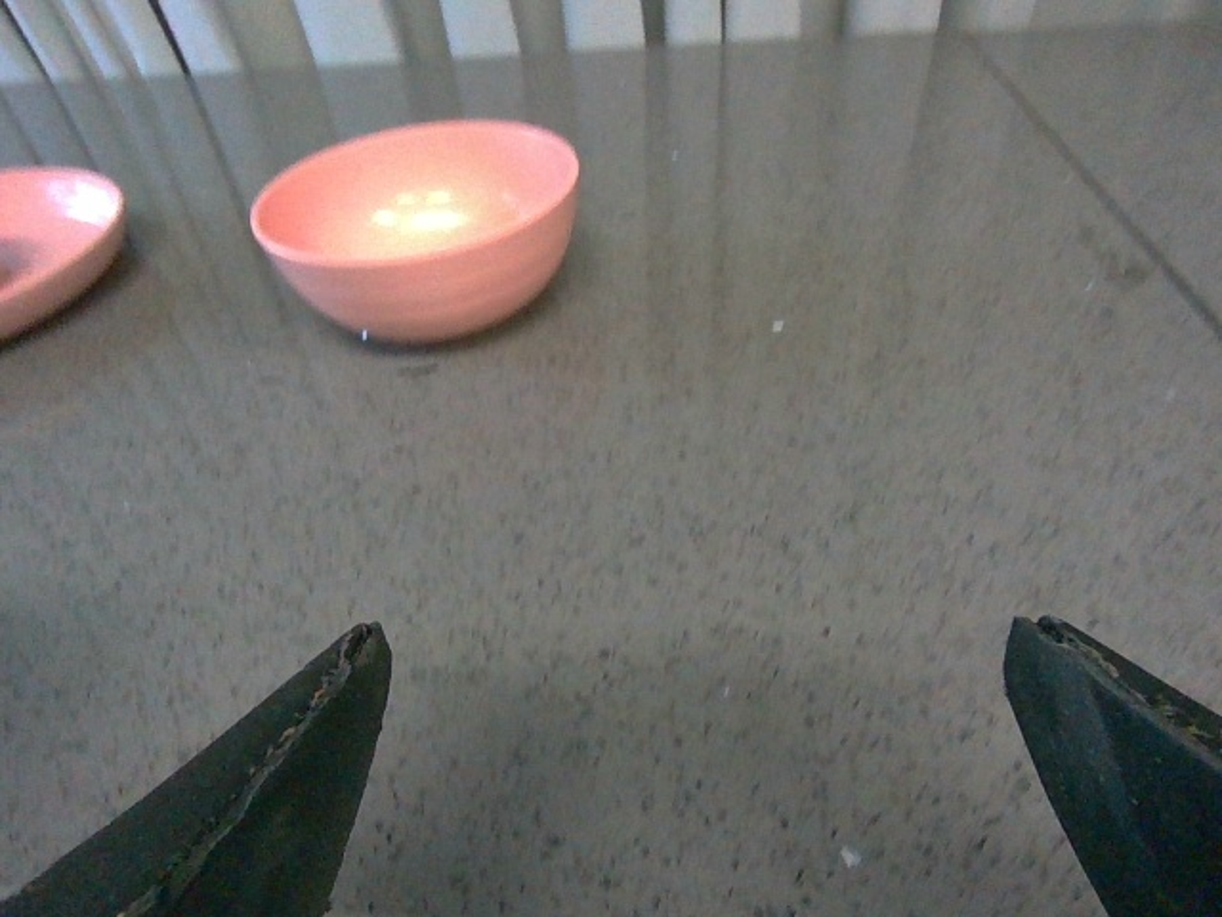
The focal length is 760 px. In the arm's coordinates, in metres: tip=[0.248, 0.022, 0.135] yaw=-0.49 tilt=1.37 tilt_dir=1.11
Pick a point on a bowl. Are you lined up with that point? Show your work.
Bowl: at (419, 224)
Spot straight below the gripper: (689, 893)
Error right in the picture ≈ -0.113 m
Error up in the picture ≈ 0.297 m
Picture right, in the arm's axes = (cos(yaw), sin(yaw)) = (cos(-0.49), sin(-0.49)) = (0.882, -0.471)
Picture up, in the arm's axes = (-sin(yaw), cos(yaw)) = (0.471, 0.882)
Move = error right · picture right + error up · picture up = -0.113 · (0.882, -0.471) + 0.297 · (0.471, 0.882) = (0.040, 0.315) m
New position = tip + move = (0.248, 0.022) + (0.040, 0.315) = (0.288, 0.337) m
Length of the move = √(0.040² + 0.315²) = 0.318 m
Lined up (within 0.02 m)? 0.318 ≥ 0.02, so no
